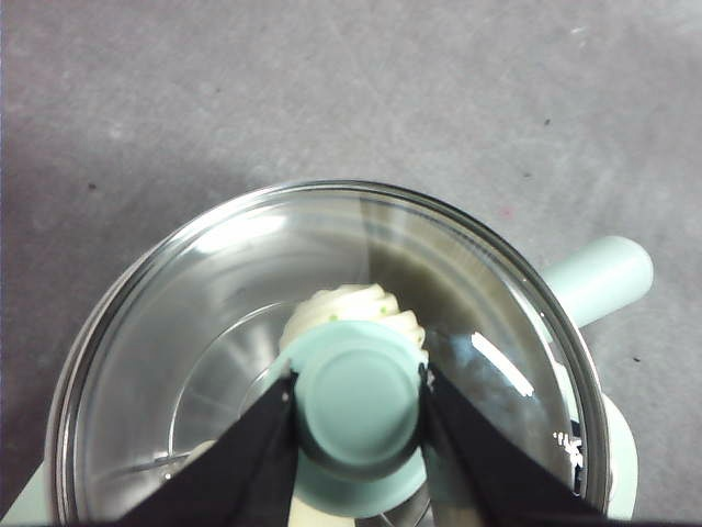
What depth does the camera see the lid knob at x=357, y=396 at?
104 millimeters
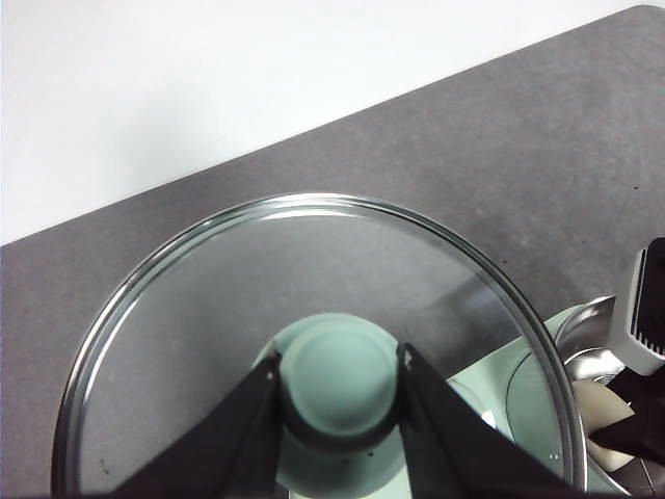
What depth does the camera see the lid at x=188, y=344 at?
442 millimeters
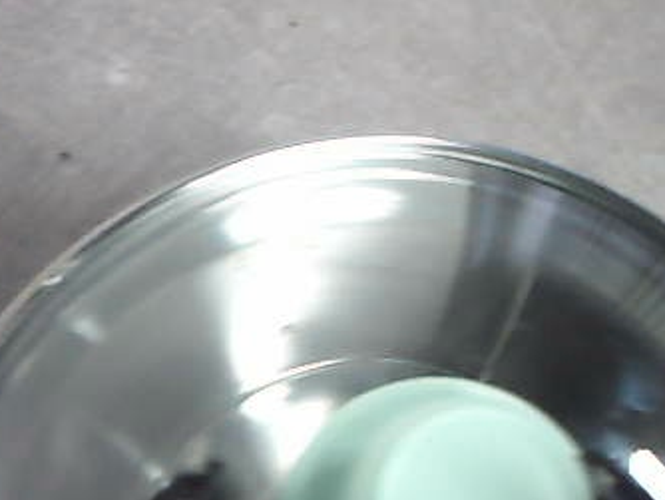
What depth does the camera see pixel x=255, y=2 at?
371 millimeters
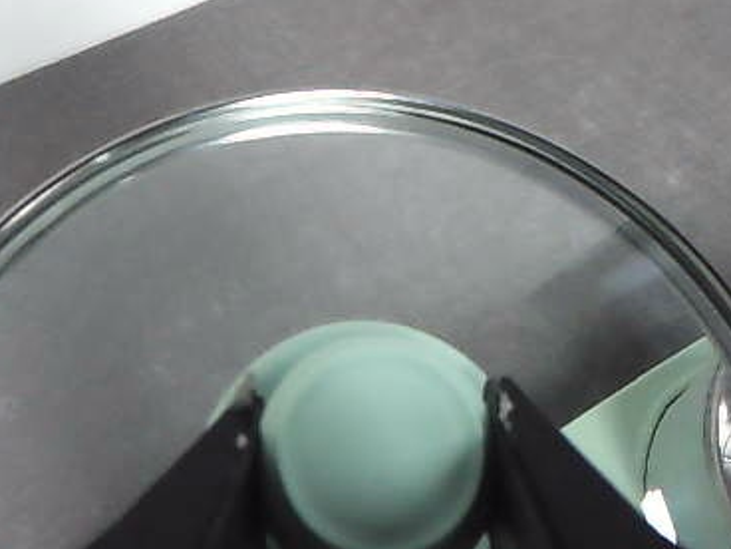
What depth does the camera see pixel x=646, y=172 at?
561 millimeters
